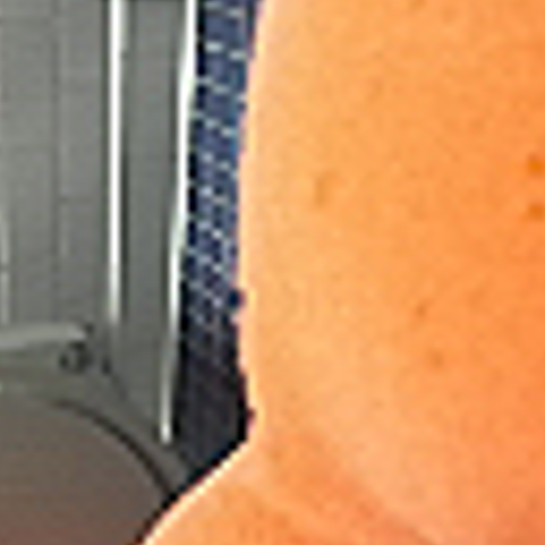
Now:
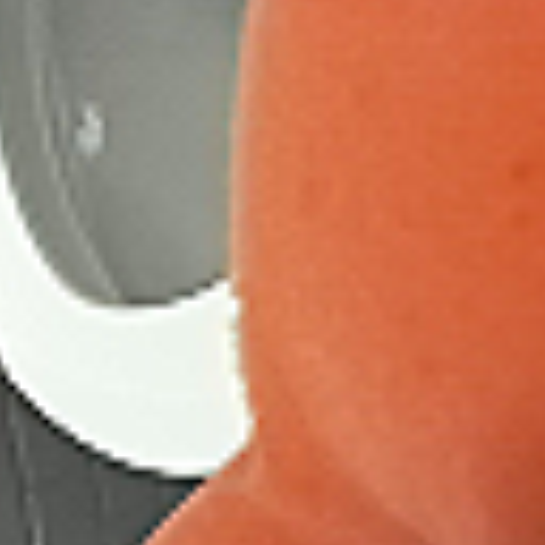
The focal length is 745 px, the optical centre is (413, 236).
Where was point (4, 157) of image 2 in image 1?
out of view
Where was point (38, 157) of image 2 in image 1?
out of view
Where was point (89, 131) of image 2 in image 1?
out of view
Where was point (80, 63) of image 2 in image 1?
out of view
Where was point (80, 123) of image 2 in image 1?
out of view
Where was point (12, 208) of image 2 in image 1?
out of view
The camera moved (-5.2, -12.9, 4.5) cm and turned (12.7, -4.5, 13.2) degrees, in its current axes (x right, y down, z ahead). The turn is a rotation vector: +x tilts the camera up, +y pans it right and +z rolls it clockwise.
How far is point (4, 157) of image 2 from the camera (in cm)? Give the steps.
Same point in image 1: out of view, so can't triangulate
Depth ≈ 44.9 cm
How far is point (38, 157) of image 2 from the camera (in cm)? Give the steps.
Same point in image 1: out of view, so can't triangulate
Depth ≈ 46.6 cm
